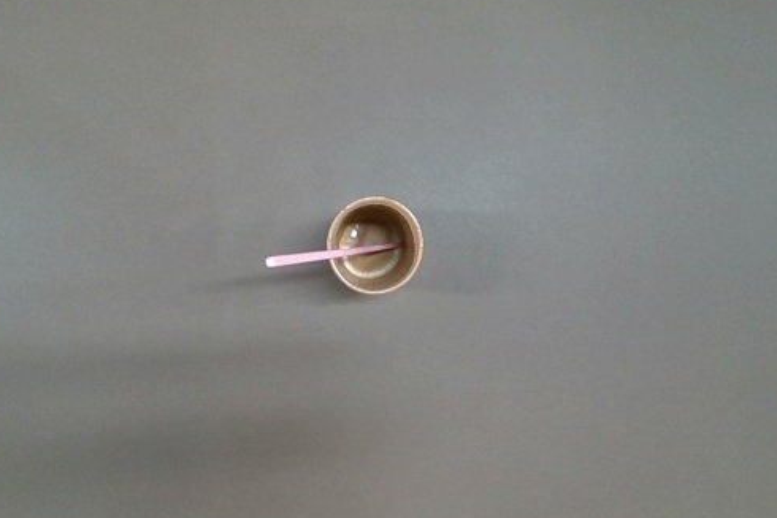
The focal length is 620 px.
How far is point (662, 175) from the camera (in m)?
0.62
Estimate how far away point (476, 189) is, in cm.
62.1
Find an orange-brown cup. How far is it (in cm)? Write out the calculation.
Pixel: (376, 219)
Edges: (375, 197), (375, 293)
Span in pixels = 293 - 197 = 96 px
Actual span ~ 9.1 cm
Distance from the camera = focal length * actual span / span in pixels = 620 * 9.1 / 96 = 58.8 cm
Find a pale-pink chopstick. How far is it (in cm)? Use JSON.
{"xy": [276, 260], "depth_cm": 61.8}
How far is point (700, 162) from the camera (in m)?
0.62
